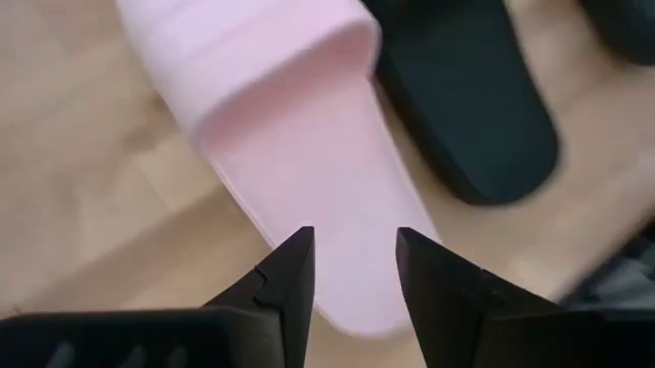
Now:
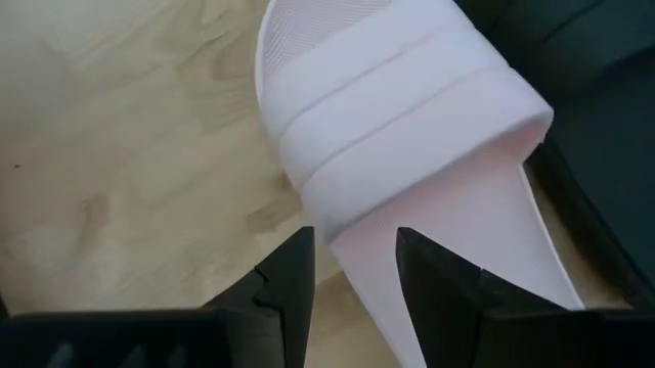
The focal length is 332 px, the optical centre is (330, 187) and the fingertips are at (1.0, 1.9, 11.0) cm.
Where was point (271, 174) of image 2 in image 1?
[143, 96]
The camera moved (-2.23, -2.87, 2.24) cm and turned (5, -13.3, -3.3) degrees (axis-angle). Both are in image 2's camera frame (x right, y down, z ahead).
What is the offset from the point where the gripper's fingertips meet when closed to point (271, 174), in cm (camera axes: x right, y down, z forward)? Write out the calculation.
In image 1: (143, 96)
Lens distortion: small
Corrected for the turn = (143, 96) rotated by (-5, 13.3, 3.3) degrees = (241, 126)
Shift in y = 126 − 174 = -48 px
Pixels from centre = 126 − 187 = -61 px
Depth = (focal length × move down − pixels from centre × move ahead) / shift = (332 × (-2.87) − (-61) × 2.24) / (-48) = (-952.84 − (-136.64)) / (-48) = -816.2 / (-48) = 17.0 cm
Right of the camera = (x − centre x) × depth / focal length = (271 − 330) × 17.0 / 332 = -3.0 cm
Down from the camera = (y − centre y) × depth / focal length = (174 − 187) × 17.0 / 332 = -0.7 cm
Offset = (right, down, depth) − fingertips = (-3.0, -0.7, 17.0) − (1.0, 1.9, 11.0) = (-4.0, -2.6, 6.0) cm
Between the fingers? no
